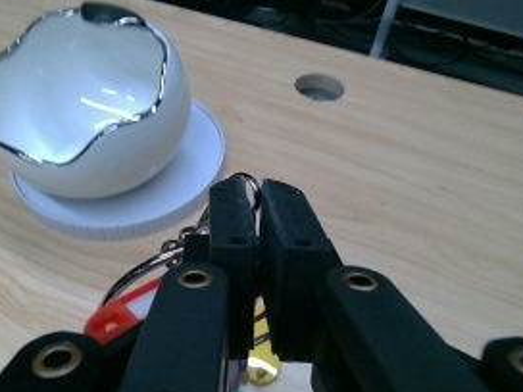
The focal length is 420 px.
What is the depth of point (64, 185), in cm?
25.4
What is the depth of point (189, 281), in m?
0.075
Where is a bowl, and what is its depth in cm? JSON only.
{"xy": [85, 98], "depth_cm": 33.4}
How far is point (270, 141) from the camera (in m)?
0.363
